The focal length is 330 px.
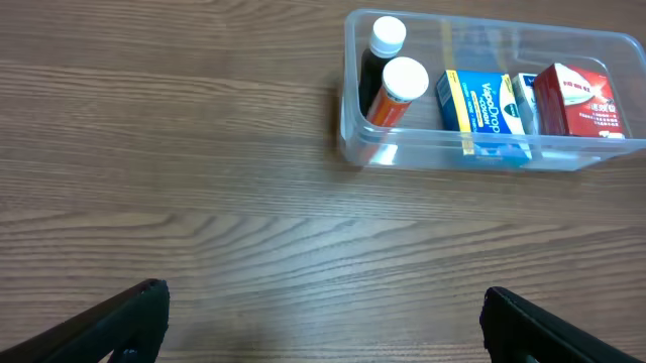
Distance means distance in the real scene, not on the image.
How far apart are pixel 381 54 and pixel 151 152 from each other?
0.811 feet

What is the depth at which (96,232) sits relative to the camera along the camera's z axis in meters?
0.305

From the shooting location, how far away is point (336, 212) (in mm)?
344

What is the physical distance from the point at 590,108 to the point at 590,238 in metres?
0.150

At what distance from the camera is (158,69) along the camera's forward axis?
369 millimetres

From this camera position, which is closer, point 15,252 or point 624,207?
point 15,252

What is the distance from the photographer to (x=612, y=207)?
1.291 feet

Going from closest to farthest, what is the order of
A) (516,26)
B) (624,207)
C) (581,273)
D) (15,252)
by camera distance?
(15,252) → (516,26) → (581,273) → (624,207)

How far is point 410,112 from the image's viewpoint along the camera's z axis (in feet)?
1.301

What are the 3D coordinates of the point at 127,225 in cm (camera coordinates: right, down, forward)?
(-18.8, 4.1, 31.1)

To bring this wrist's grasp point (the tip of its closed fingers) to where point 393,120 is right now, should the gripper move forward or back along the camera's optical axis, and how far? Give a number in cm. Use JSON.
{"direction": "forward", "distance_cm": 18.2}

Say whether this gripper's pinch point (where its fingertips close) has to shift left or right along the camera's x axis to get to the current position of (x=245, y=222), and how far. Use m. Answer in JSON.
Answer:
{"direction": "left", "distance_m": 0.077}

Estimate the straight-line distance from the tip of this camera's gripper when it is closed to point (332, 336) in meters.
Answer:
0.237

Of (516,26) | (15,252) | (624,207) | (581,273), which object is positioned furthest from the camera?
(624,207)

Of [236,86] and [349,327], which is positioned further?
[236,86]

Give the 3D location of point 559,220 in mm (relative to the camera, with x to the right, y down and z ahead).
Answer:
(274, 44, 379)

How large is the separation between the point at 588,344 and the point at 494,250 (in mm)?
325

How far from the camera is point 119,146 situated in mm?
334

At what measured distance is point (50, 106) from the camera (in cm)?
33.8

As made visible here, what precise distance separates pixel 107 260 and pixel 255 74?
0.247 m

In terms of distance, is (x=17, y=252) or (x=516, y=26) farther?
(x=516, y=26)

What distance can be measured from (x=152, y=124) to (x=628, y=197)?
0.567 m

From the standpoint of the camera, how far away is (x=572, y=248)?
1.209 ft

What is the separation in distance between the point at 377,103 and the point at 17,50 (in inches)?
15.48

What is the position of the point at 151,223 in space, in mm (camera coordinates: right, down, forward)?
(-166, 40, 314)

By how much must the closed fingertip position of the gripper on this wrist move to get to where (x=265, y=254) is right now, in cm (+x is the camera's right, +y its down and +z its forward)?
(-5.6, 3.7, 22.5)

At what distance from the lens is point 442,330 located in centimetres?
32.0
